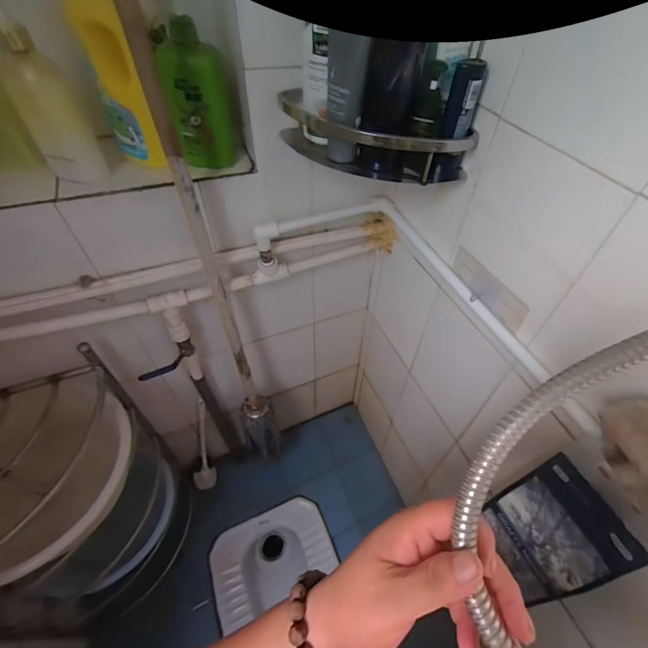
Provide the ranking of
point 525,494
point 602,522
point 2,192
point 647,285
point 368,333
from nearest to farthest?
point 647,285 → point 602,522 → point 525,494 → point 2,192 → point 368,333

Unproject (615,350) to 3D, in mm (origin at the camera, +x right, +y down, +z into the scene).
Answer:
(158, 14, 179)

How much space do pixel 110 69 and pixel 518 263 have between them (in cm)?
62.0

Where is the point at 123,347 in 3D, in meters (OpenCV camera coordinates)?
(-0.439, 0.051, 0.824)

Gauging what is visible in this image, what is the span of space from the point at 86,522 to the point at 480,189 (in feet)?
2.686

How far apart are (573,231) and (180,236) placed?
0.602 m

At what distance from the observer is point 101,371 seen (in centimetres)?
76.2

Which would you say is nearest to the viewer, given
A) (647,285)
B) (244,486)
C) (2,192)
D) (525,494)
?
(647,285)

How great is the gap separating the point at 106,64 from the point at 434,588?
26.70 inches

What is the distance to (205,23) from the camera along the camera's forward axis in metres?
0.545

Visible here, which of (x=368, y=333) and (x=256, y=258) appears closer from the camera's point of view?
(x=256, y=258)

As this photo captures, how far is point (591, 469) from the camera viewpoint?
0.425 meters

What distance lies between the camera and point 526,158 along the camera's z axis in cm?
40.9

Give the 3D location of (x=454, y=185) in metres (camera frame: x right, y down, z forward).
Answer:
(0.208, -0.219, 0.538)

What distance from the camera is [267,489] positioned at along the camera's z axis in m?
1.295

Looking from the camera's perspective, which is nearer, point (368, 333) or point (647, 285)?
point (647, 285)

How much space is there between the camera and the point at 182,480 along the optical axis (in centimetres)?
121.9

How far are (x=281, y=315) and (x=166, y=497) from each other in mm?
548

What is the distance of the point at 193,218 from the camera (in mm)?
580

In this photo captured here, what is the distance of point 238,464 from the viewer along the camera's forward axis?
1.305 m

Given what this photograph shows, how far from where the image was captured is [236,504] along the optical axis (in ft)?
4.122

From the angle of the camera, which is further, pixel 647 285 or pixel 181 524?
pixel 181 524

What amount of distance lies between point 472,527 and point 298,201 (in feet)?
2.072
